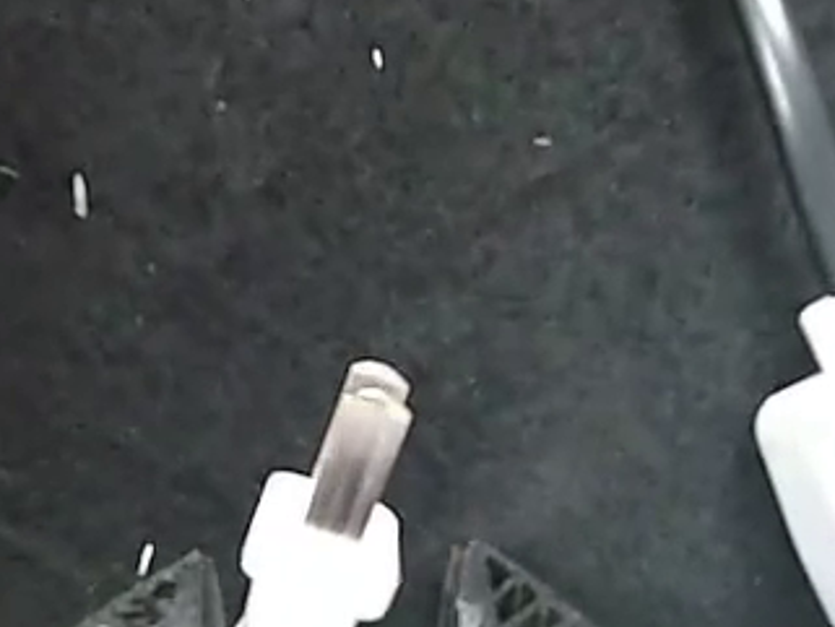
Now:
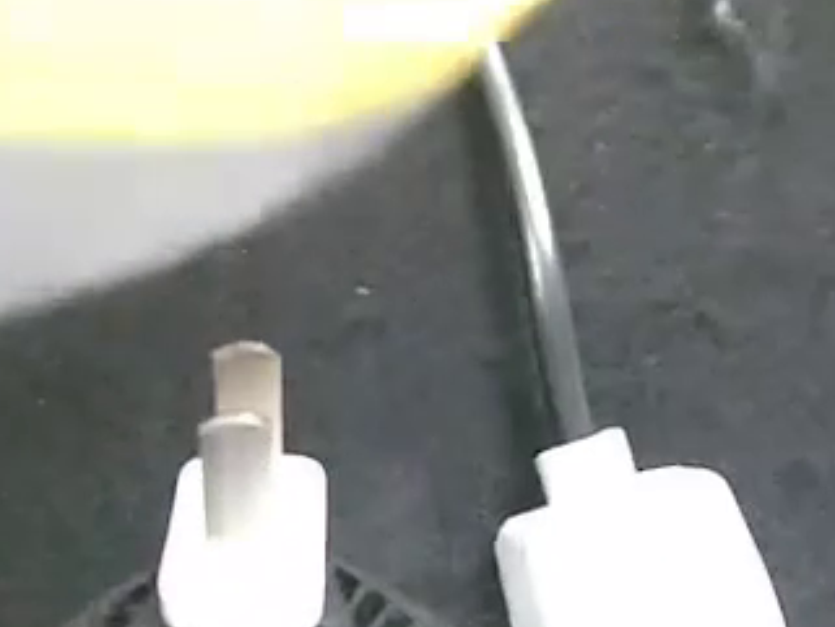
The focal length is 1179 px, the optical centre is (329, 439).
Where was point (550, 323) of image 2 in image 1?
[799, 137]
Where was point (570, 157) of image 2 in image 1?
out of view
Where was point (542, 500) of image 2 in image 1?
[813, 368]
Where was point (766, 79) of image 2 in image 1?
out of view
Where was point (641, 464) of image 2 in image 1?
out of view
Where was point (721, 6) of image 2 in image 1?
out of view
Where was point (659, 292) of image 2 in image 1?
out of view
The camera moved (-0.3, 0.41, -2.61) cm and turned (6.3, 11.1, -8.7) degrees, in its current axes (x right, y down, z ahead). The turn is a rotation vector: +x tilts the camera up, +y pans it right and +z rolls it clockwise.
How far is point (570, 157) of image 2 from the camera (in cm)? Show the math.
Match in image 1: out of view, so can't triangulate
Estimated depth ~ 16.4 cm
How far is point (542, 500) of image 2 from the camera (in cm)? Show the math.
Match in image 1: (813, 368)
Lens distortion: small
With the camera's turn undone = (813, 368) rotated by (-6.3, -11.1, 8.7) degrees = (560, 551)
Disparity in y = 551 - 500 = 51 px
Pixels from centre = 551 - 439 = 112 px
Depth = (focal length * move down - pixels from centre * move ahead) / disparity = (1179 * 0.41 - 112 * (-2.61)) / 51 = (483.39 - (-292.32)) / 51 = 775.71 / 51 = 15.2 cm
